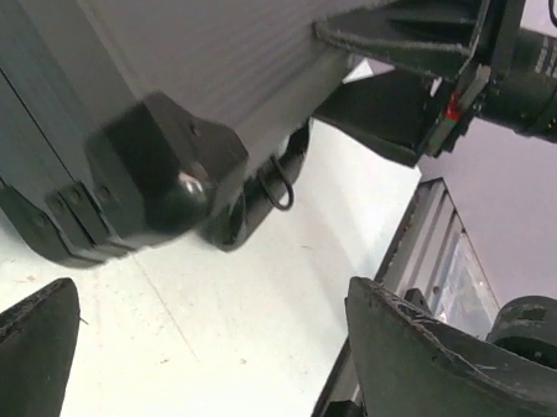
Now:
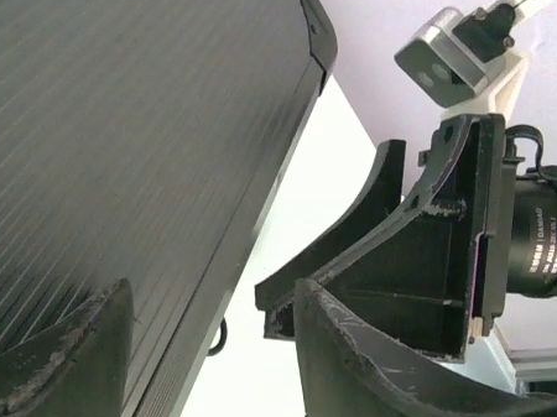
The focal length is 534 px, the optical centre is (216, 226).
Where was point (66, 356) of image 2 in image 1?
on the gripper
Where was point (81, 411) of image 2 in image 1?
on the gripper
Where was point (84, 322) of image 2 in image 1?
on the gripper
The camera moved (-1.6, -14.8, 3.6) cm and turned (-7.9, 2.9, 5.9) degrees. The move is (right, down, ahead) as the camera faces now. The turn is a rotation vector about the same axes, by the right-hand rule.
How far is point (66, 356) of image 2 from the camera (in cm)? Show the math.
In image 1: it moves with the camera, so can't triangulate
Estimated depth ~ 8.9 cm
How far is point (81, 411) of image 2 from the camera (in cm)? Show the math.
In image 1: it moves with the camera, so can't triangulate
Estimated depth ~ 9.1 cm
